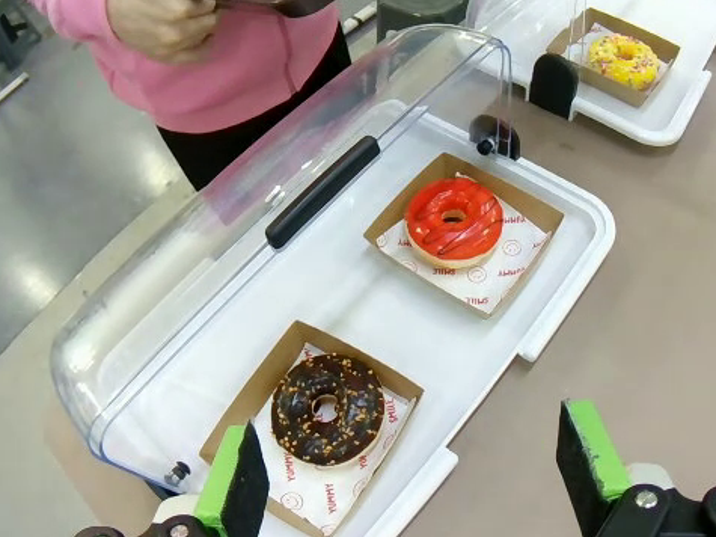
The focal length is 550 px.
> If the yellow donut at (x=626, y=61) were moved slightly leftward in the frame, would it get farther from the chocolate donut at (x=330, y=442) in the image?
No.
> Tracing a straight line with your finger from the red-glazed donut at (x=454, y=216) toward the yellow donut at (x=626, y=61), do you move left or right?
Right.
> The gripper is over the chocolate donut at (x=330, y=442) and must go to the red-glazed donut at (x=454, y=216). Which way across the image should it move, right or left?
Right.
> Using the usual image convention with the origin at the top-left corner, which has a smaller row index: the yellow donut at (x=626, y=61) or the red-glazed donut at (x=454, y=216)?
The yellow donut.
